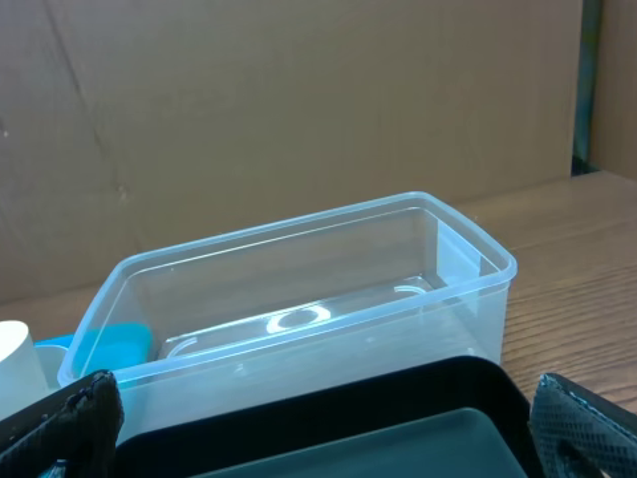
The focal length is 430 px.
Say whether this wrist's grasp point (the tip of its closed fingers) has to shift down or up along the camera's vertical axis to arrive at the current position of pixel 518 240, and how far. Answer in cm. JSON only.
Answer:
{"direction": "up", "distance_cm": 3.2}

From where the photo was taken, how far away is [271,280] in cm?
45.2

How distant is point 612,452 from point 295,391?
25.0cm

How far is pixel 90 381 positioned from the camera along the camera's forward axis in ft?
0.281

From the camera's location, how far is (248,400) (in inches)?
11.66

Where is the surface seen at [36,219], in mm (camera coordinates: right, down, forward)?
(-374, -26, 572)

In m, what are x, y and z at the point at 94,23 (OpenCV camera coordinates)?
(-0.254, -0.245, 0.487)

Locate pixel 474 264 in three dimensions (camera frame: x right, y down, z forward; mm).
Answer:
(131, 22, 358)

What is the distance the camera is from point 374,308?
10.93 inches

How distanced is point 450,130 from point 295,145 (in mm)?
221

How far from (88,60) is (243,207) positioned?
0.255 metres

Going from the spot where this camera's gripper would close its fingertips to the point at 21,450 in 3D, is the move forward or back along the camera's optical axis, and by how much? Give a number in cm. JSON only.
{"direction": "back", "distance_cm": 2.9}

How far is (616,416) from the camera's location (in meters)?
0.070

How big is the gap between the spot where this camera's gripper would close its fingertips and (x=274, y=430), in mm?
225

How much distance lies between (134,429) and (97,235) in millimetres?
377

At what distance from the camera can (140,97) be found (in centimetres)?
52.7

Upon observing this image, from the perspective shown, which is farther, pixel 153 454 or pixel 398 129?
pixel 398 129

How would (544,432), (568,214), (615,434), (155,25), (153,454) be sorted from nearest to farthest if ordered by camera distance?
(615,434)
(544,432)
(153,454)
(155,25)
(568,214)

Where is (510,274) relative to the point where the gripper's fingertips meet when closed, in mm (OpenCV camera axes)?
(128, -11, 191)

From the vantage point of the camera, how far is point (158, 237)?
607 mm

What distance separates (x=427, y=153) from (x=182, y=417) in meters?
0.475

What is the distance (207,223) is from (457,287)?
0.412 metres

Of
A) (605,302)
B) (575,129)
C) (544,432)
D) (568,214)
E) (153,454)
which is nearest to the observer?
(544,432)

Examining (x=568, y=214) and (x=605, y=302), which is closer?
(x=605, y=302)

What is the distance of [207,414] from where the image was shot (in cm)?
29.7

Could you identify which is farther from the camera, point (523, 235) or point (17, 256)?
point (17, 256)

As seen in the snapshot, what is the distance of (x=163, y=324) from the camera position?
0.446m
